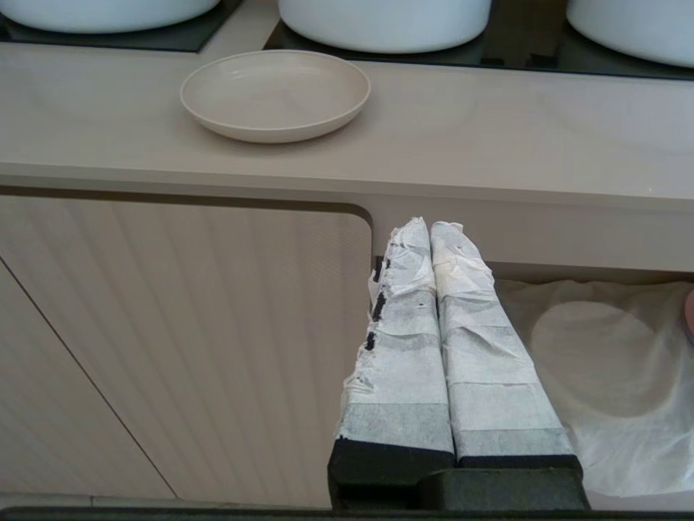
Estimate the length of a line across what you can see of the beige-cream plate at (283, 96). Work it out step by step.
True size ≈ 19.4 cm
Edges: (179, 96), (369, 96)
Size in pixels = 369 - 179 = 190 px
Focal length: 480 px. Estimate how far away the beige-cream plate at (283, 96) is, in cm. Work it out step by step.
Depth = focal length * true size / size in pixels = 480 * 19.4 / 190 = 49.0 cm
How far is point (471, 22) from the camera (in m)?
0.65
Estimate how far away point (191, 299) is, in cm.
54.3
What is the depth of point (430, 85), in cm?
57.5
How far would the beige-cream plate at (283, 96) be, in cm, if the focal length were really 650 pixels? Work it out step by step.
Depth = focal length * true size / size in pixels = 650 * 19.4 / 190 = 66.4 cm
